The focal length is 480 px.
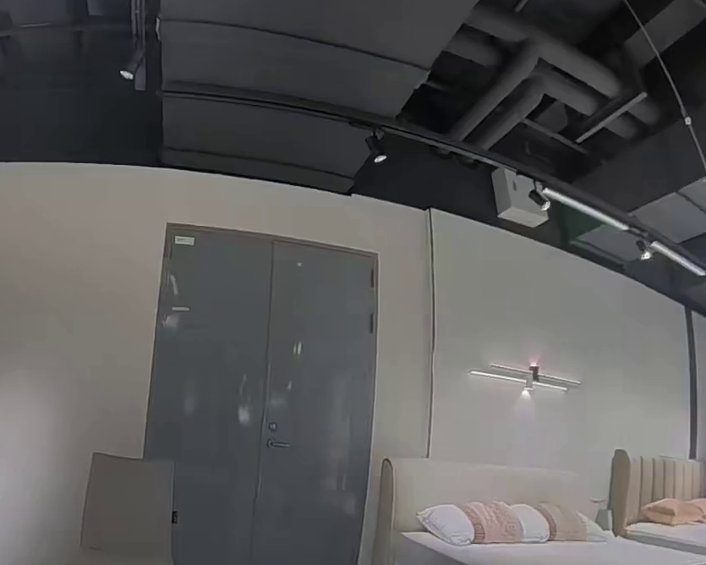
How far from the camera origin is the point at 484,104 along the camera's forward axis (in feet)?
11.616

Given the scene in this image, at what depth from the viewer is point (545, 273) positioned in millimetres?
4138

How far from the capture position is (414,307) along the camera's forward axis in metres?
3.512

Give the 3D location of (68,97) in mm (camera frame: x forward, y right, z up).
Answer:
(3069, -1933, 1521)

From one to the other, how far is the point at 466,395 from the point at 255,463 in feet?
5.253

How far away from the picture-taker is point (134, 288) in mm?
2786

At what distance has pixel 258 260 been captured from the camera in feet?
10.382

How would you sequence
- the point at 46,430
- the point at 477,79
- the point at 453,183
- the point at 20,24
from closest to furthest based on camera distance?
1. the point at 46,430
2. the point at 20,24
3. the point at 477,79
4. the point at 453,183

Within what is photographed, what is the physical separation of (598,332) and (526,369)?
106.3 cm

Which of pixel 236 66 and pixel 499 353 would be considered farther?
pixel 499 353

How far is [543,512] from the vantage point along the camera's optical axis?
2.875m

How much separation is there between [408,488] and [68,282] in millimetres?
2505

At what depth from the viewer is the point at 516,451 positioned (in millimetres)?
3470

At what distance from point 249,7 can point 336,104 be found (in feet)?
2.692

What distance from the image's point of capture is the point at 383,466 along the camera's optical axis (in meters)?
3.016

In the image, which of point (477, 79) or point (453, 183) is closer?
point (477, 79)

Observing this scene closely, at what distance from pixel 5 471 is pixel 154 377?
1088mm

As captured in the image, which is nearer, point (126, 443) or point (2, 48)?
point (126, 443)

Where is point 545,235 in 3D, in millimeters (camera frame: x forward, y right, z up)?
(4340, 1769, 500)

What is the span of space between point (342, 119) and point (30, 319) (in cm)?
221.1

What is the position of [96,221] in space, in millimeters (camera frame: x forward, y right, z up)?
(2835, -1602, 472)

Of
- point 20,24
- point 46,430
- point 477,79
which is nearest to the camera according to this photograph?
point 46,430

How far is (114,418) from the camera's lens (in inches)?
97.54
